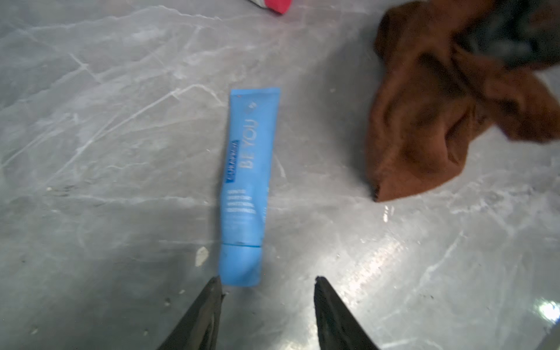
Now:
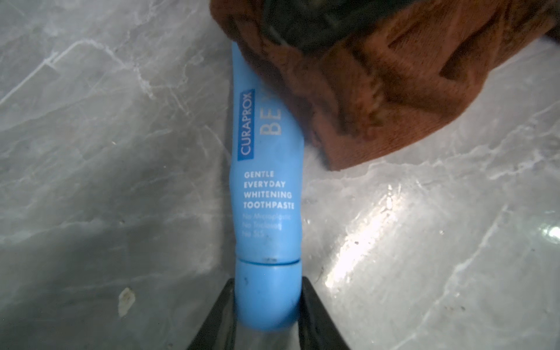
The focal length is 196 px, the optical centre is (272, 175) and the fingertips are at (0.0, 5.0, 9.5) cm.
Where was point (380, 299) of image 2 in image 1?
[376, 282]
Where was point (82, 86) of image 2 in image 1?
[193, 111]
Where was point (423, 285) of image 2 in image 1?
[405, 276]
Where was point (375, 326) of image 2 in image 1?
[372, 300]
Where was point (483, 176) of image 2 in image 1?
[447, 210]
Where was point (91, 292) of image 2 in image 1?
[179, 246]
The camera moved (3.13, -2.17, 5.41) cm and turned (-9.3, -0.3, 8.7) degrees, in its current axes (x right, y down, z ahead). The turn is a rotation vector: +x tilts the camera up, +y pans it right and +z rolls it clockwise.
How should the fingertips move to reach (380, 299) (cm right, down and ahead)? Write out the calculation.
Same point in image 1: (376, 282)
Lens distortion: small
With the camera's turn undone = (376, 282) rotated by (9.3, 0.3, -8.7) degrees = (382, 229)
Parallax in y = 229 − 299 = -70 px
Pixels from centre = 229 − 175 = 54 px
Depth = (focal length × move down − pixels from centre × move ahead) / parallax = (196 × (-2.17) − 54 × 5.41) / (-70) = (-425.32 − 292.14) / (-70) = -717.46 / (-70) = 10.2 cm
Right of the camera ≈ 5.7 cm
Down from the camera ≈ 6.1 cm
Offset = (right, down, depth) − fingertips = (5.7, 6.1, 10.2) − (0.0, 5.0, 9.5) = (5.7, 1.1, 0.7) cm
Is that point where the fingertips would close? no
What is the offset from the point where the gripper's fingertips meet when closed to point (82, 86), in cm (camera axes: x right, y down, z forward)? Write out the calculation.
Same point in image 1: (193, 111)
Lens distortion: small
With the camera's turn undone = (193, 111) rotated by (9.3, 0.3, -8.7) degrees = (177, 88)
Parallax in x = 177 − 82 = 95 px
Pixels from centre = 177 − 272 = -95 px
Depth = (focal length × move right − pixels from centre × move ahead) / parallax = (196 × 3.13 − (-95) × 5.41) / 95 = (613.48 − (-513.95)) / 95 = 1127.43 / 95 = 11.9 cm
Right of the camera ≈ -11.5 cm
Down from the camera ≈ -5.1 cm
Offset = (right, down, depth) − fingertips = (-11.5, -5.1, 11.9) − (0.0, 5.0, 9.5) = (-11.5, -10.1, 2.4) cm
Is that point where the fingertips would close? no
